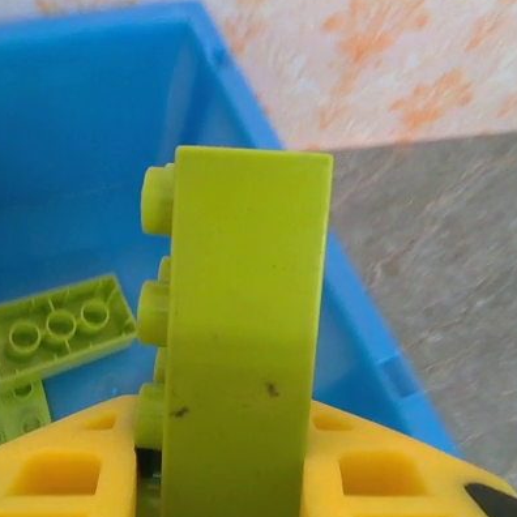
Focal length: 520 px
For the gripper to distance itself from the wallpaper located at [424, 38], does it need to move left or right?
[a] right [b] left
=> b
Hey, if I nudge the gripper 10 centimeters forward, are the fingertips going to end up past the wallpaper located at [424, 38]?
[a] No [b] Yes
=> a
